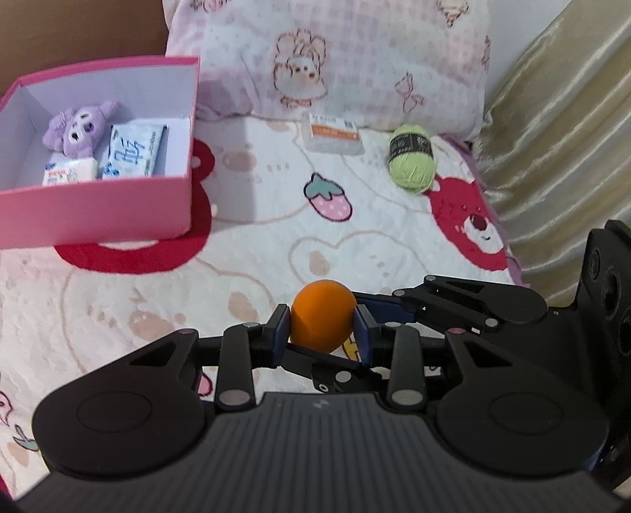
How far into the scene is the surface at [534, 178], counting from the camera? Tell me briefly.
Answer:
The depth of the surface at [534, 178] is 0.709 m.
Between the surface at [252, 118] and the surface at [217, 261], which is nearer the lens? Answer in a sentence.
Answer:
When the surface at [217, 261] and the surface at [252, 118] are compared by distance to the camera, the closer is the surface at [217, 261].
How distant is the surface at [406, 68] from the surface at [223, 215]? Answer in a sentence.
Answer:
A string stretched from the surface at [223, 215] to the surface at [406, 68] would measure 0.402 m.
